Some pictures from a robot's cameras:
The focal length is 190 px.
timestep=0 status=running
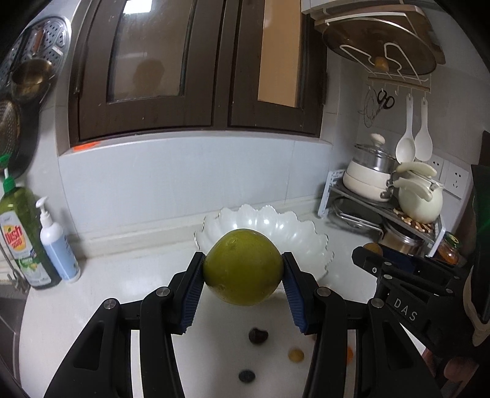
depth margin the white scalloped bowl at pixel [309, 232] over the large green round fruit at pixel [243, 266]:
34 cm
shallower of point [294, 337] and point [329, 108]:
Point [294, 337]
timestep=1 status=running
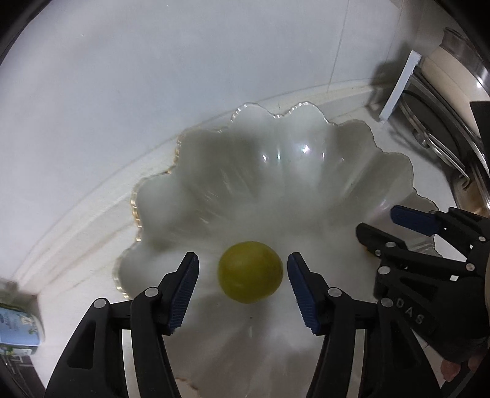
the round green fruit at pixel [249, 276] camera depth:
12 cm
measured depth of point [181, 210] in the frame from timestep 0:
43 cm
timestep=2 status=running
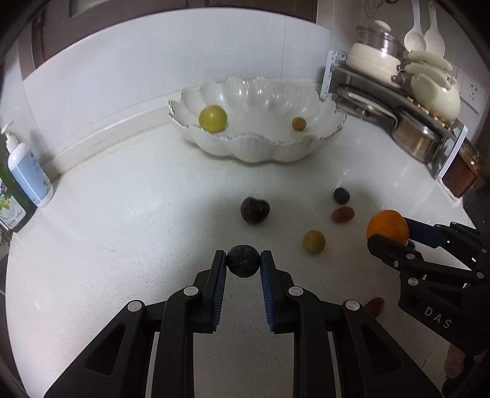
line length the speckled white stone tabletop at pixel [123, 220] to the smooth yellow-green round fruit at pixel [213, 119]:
20 cm
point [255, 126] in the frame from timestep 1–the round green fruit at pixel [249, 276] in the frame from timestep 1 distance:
13 cm
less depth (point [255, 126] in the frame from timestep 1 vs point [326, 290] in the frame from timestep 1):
Point [326, 290] in the frame from timestep 1
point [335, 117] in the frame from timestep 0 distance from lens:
53 cm
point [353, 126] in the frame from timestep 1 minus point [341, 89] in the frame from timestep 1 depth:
-6 cm
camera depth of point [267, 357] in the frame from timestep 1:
13 cm
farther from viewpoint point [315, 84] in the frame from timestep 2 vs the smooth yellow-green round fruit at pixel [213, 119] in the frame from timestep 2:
Point [315, 84] in the frame from timestep 2
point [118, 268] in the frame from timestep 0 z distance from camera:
33 cm
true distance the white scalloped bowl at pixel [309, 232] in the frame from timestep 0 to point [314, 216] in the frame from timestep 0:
21 cm
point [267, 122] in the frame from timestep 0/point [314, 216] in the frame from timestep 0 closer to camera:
Point [267, 122] in the frame from timestep 0
